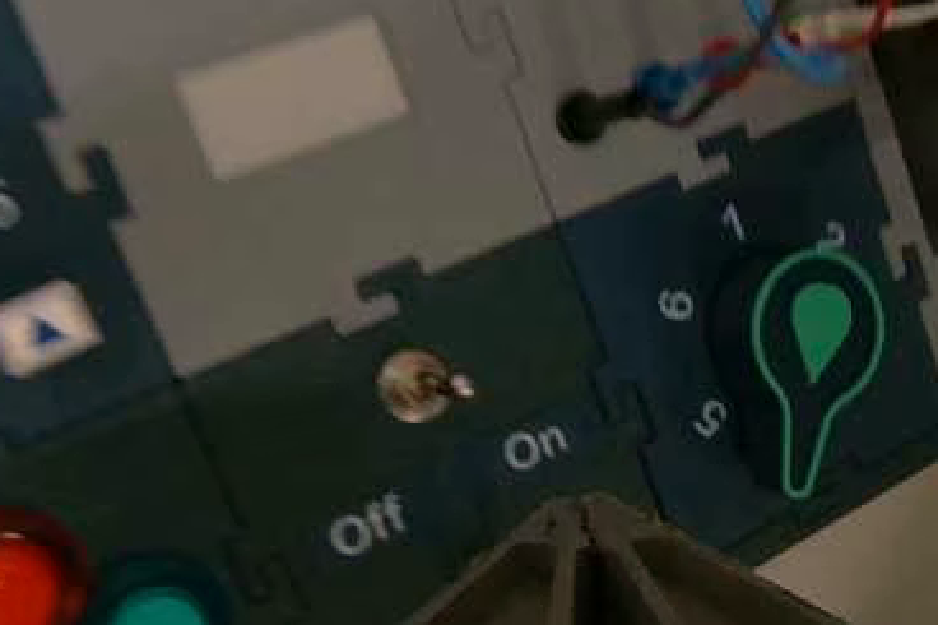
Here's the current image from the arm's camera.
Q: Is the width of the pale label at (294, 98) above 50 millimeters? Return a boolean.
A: False
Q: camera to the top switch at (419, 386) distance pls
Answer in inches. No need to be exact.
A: 10 inches.
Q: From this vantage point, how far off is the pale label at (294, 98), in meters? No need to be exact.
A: 0.25 meters.
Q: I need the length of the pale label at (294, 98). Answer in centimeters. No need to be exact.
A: 5 centimeters.
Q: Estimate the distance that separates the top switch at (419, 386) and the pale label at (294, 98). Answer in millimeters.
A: 73 millimeters.
